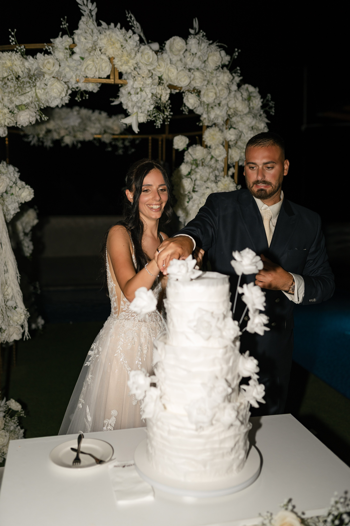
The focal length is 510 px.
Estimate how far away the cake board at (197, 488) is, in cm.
154.5
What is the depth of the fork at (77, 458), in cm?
156.2
